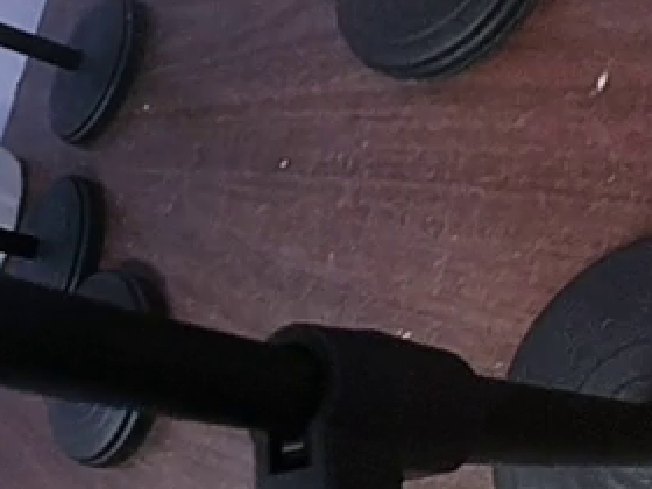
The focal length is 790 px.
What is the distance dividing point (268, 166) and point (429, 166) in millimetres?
99

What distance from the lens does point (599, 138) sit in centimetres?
24.6

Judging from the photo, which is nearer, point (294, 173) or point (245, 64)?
point (294, 173)

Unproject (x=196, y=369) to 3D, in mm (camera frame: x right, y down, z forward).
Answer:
(-15, 15, 91)

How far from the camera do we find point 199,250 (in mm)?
397

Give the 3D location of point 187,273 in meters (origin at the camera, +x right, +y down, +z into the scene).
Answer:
(-0.070, 0.015, 0.399)

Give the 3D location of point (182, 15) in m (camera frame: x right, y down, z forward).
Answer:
(-0.089, -0.144, 0.477)

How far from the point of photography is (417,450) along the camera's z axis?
11.1cm

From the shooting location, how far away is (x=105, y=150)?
509 millimetres

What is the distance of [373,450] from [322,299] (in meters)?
0.221

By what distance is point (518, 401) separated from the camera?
0.437 feet

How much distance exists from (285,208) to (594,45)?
0.158 metres

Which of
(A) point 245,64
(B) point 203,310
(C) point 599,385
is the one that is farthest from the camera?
(A) point 245,64

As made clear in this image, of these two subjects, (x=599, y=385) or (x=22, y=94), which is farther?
(x=22, y=94)

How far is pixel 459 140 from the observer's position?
289 mm

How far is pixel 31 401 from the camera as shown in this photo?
1.634 feet

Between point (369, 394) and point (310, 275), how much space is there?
0.749 feet

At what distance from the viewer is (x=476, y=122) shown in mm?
286

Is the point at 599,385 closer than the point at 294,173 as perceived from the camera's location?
Yes

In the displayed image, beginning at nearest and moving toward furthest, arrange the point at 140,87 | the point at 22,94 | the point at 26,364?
the point at 26,364
the point at 140,87
the point at 22,94

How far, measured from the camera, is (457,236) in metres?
0.280

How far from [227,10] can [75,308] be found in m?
0.381
